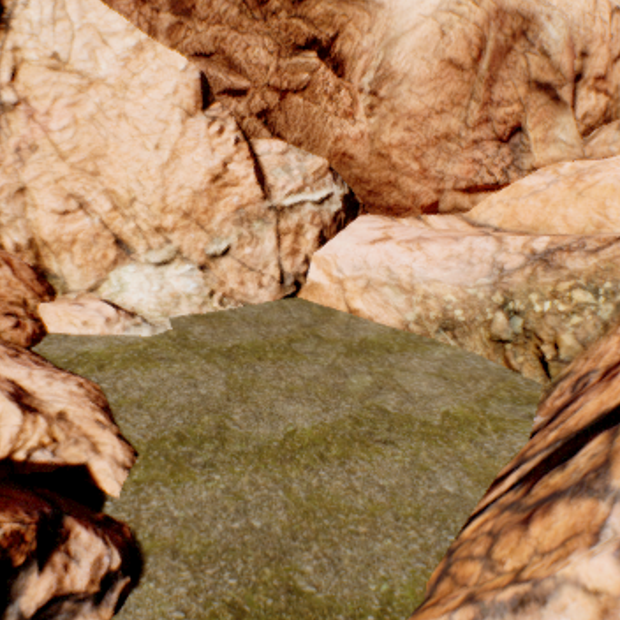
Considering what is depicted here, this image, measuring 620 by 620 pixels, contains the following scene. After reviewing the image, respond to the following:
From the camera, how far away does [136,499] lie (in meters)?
7.29

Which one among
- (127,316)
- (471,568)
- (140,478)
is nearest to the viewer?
(471,568)

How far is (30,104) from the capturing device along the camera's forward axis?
13.4 meters

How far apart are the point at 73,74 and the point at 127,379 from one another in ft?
29.7

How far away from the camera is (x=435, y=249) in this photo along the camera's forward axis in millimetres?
14459

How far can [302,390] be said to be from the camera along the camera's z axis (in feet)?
34.2

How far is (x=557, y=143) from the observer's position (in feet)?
57.3

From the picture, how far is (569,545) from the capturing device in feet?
18.1

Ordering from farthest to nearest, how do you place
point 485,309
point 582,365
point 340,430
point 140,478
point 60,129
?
point 60,129 → point 485,309 → point 582,365 → point 340,430 → point 140,478

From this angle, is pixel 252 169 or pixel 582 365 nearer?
pixel 582 365

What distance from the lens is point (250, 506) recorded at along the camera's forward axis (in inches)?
299

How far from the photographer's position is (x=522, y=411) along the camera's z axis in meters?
10.7

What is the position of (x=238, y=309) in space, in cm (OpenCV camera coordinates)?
(-173, -6, 1343)

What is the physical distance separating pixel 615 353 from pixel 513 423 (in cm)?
206

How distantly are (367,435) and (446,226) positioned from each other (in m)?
9.25

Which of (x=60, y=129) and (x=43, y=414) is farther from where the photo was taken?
(x=60, y=129)

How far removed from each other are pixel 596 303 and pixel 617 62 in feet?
43.6

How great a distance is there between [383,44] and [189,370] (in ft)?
33.7

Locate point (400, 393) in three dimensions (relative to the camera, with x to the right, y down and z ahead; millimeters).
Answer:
(1690, 1550, 10899)

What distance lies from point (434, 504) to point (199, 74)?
12.3 meters

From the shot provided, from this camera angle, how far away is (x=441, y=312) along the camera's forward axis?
521 inches

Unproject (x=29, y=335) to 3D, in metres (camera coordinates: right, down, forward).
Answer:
(-5.34, 0.46, 10.48)

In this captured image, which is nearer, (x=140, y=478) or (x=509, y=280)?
(x=140, y=478)
